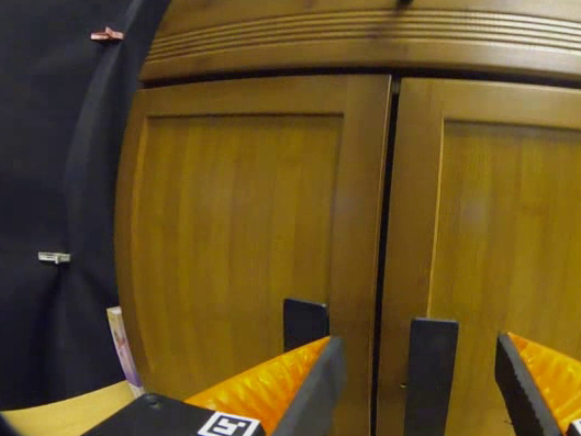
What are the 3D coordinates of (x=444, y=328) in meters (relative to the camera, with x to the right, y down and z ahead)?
(0.085, 0.078, 0.187)

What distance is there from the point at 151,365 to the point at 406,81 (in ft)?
1.276

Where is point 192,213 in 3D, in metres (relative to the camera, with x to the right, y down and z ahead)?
(-0.083, -0.002, 0.288)

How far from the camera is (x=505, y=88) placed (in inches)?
7.26

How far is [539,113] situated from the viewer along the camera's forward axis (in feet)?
0.577

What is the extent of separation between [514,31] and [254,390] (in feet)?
0.930

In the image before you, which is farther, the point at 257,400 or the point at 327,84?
the point at 327,84

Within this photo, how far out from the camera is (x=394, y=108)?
0.229 metres

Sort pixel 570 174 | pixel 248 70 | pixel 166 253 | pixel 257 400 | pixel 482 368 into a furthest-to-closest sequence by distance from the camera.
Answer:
1. pixel 166 253
2. pixel 248 70
3. pixel 482 368
4. pixel 570 174
5. pixel 257 400

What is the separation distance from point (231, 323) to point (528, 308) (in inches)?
8.89

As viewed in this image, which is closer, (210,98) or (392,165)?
(392,165)

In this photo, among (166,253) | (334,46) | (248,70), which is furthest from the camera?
(166,253)

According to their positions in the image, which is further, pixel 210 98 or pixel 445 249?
pixel 210 98

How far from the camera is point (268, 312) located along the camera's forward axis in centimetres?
26.5

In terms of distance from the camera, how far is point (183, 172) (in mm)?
291

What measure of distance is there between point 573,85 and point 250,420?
0.924ft

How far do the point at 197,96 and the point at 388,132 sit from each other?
16.8 cm

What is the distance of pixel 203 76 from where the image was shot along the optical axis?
0.927 ft

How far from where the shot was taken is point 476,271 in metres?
0.203

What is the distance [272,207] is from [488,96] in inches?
6.89

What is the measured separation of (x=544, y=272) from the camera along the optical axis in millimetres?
183

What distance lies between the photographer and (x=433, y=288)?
0.216 m

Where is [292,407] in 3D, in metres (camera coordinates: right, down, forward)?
(-0.006, 0.070, 0.102)
